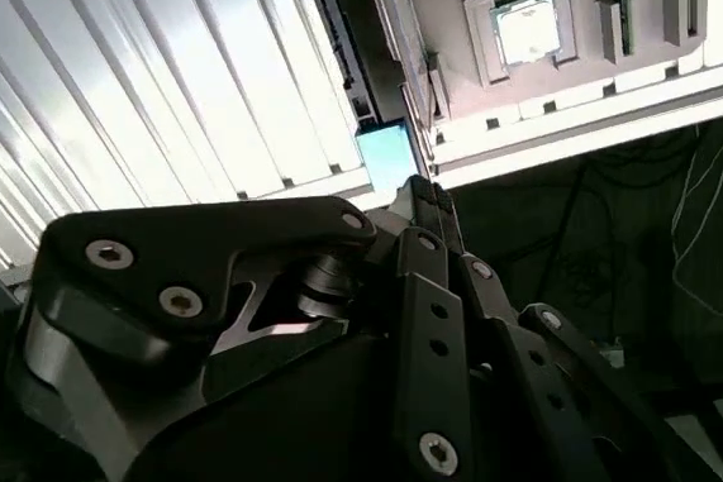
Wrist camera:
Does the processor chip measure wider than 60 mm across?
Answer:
No
